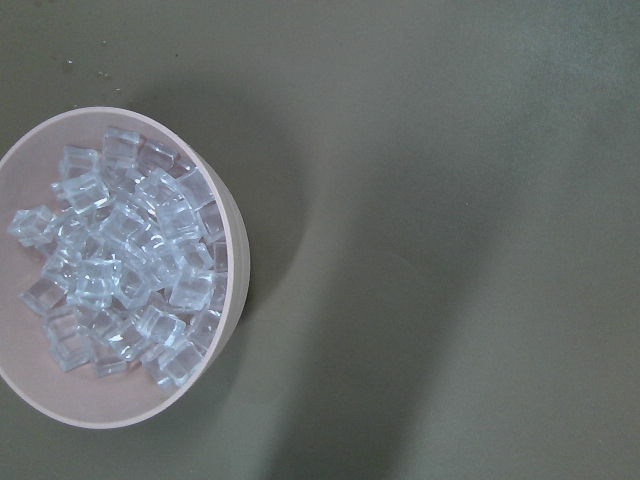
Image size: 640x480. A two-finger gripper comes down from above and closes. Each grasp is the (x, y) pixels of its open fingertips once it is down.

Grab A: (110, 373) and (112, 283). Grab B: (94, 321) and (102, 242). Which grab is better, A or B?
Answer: B

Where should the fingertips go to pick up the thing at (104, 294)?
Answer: [[97, 320], [99, 242]]

